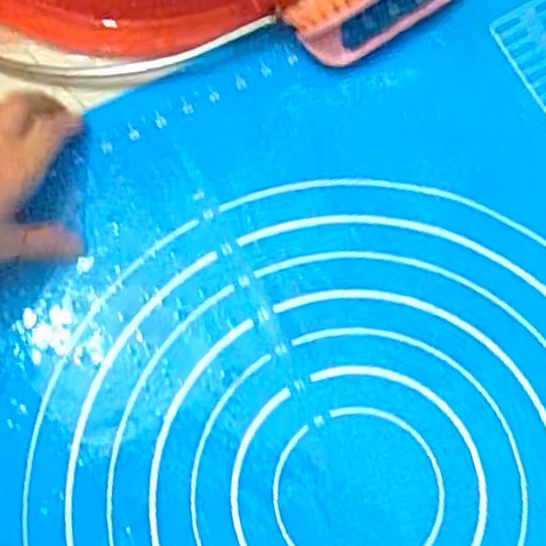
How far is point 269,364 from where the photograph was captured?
0.486m

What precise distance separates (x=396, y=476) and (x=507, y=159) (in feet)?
0.756

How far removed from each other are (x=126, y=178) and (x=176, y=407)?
15.6 centimetres

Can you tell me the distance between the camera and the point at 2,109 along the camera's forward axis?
0.487 meters

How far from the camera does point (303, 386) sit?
1.587 ft

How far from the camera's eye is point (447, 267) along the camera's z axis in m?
0.510

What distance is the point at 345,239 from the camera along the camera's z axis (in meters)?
0.512

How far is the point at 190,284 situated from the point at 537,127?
10.32 inches

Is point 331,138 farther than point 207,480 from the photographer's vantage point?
Yes

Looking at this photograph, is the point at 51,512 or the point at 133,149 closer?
the point at 51,512

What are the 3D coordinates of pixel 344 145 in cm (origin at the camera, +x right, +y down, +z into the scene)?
(4.9, -8.6, 52.5)

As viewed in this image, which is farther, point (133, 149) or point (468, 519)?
point (133, 149)

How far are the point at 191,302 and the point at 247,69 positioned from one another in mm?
170

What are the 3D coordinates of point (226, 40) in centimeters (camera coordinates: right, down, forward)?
(-3.2, -15.8, 52.9)

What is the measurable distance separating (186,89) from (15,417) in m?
0.248

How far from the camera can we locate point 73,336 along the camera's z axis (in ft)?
1.612

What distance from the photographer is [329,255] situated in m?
0.510

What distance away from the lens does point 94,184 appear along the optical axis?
0.514 meters

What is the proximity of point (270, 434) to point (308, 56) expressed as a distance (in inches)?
10.26

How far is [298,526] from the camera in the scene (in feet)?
1.537

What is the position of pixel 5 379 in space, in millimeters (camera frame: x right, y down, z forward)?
(-169, 68, 484)
